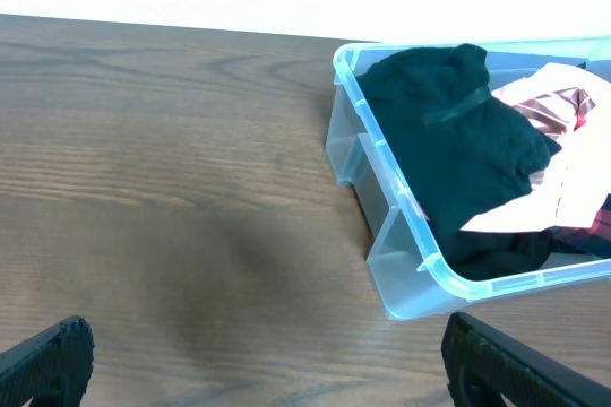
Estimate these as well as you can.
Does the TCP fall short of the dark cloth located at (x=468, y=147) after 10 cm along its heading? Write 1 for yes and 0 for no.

1

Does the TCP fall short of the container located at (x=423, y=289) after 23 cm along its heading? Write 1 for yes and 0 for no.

0

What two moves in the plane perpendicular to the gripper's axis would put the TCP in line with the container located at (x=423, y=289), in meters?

right: 0.133 m / down: 0.120 m

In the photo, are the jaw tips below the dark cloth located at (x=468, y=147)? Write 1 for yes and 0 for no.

1

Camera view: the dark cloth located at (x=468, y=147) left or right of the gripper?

right

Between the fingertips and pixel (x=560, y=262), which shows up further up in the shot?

pixel (x=560, y=262)

